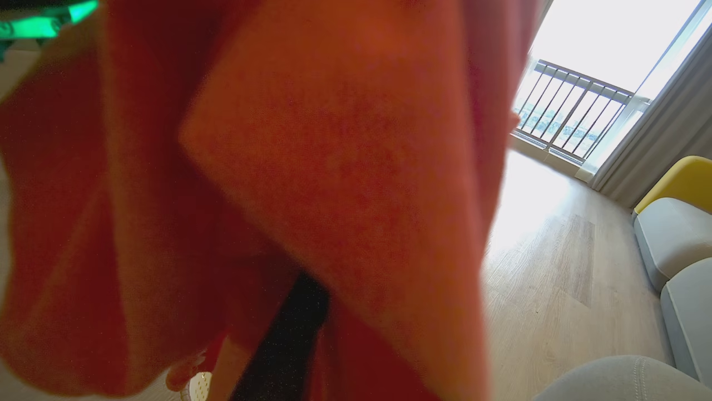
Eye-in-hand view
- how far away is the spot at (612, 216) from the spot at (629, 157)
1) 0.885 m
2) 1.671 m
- 1
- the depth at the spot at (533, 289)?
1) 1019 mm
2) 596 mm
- 1
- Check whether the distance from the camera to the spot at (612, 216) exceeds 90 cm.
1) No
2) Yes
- 2
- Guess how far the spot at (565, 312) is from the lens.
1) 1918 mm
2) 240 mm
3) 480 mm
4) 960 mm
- 4
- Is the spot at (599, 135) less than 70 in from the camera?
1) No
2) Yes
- 1
